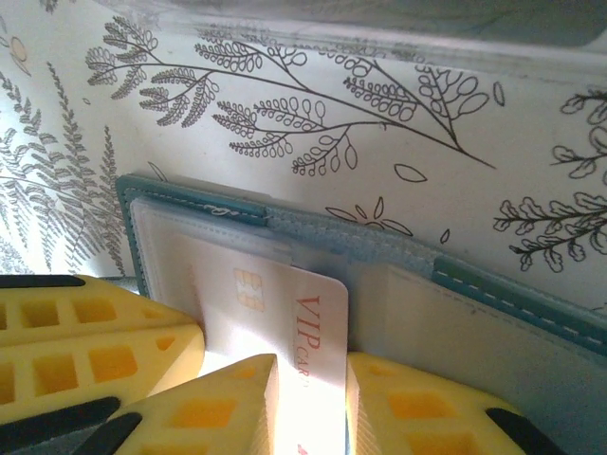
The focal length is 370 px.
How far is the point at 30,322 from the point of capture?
0.306 ft

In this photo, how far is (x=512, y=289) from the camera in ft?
0.228

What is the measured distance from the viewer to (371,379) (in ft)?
0.242

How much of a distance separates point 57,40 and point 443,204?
119mm

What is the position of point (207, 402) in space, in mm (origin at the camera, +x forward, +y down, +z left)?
(71, 34, 19)

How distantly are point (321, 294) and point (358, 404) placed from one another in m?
0.025

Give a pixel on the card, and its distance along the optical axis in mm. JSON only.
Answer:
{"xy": [285, 303], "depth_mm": 93}

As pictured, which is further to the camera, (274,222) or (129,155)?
(129,155)

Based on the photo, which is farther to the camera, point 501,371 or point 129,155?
point 129,155

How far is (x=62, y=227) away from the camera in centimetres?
15.7

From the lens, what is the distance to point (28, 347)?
82 millimetres

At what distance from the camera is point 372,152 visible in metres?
0.074

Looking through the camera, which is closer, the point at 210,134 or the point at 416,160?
the point at 416,160

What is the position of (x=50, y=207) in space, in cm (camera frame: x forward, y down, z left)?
(15.5, -0.8, 10.8)

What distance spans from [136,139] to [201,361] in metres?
0.070

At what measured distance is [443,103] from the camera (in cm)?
6.4

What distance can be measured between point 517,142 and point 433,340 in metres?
0.043

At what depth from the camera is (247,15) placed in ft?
0.245
